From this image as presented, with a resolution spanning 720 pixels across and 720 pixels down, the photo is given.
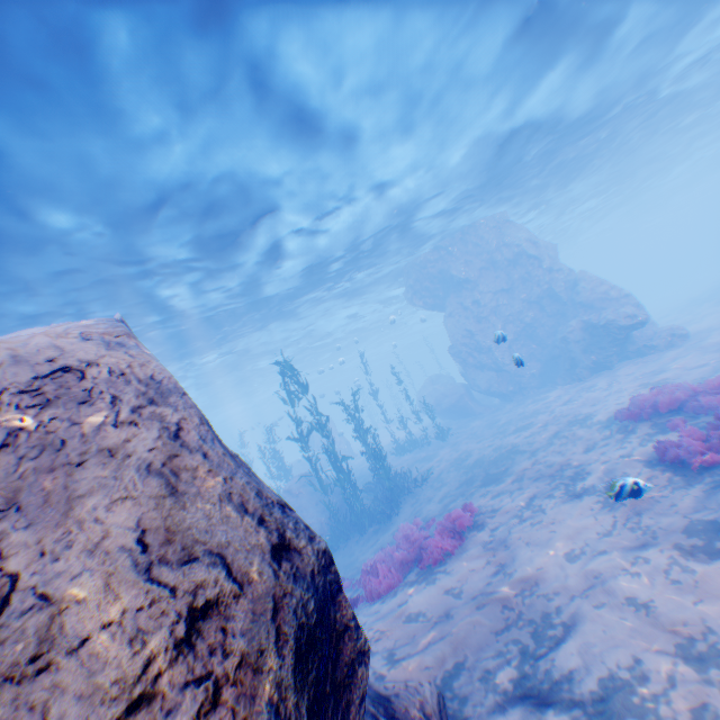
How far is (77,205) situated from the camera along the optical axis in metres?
10.7

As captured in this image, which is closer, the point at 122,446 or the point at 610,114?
the point at 122,446

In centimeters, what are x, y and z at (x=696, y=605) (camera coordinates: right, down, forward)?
(408, 298, 436)

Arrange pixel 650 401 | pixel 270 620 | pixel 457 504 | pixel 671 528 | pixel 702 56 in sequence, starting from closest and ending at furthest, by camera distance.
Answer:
1. pixel 270 620
2. pixel 671 528
3. pixel 650 401
4. pixel 457 504
5. pixel 702 56

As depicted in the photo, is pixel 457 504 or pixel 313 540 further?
pixel 457 504

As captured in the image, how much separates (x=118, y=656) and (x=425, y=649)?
5.26 meters

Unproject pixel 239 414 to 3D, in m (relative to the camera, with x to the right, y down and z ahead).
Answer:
(-24.94, 11.25, 74.25)

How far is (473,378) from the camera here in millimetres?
25812

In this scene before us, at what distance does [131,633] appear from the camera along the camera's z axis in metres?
1.75

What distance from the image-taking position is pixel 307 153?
41.8 feet

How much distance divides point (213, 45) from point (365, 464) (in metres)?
23.3

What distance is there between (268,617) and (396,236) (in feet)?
75.9

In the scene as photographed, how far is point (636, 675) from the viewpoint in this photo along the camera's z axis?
12.8 feet

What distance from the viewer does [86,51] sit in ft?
24.1

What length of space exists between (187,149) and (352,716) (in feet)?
41.8

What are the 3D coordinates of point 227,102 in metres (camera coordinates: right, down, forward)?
(-3.55, -6.91, 9.68)

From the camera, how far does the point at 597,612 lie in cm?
489

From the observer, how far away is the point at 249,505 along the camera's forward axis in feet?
8.42

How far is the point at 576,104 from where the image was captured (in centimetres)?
1734

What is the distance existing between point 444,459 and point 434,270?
52.0 feet

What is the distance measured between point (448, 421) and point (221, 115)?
78.5 ft

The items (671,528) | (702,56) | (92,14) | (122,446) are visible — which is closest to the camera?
(122,446)

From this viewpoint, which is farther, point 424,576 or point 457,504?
point 457,504
